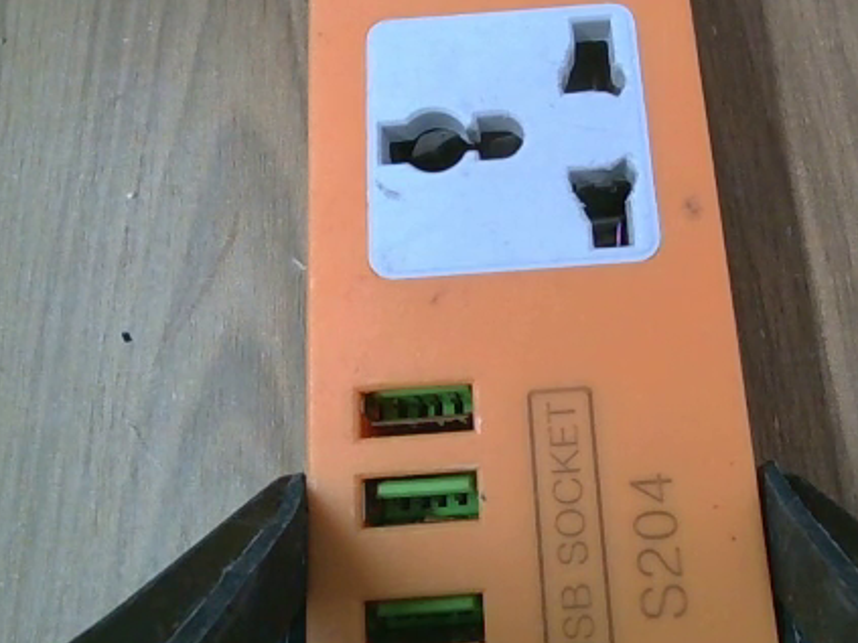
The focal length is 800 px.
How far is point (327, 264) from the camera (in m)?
0.091
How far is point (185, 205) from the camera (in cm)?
12.8
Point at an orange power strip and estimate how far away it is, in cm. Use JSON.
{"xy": [538, 560], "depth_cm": 8.2}
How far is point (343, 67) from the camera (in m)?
0.098
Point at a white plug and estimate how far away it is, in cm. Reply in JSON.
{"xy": [510, 161], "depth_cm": 9.4}
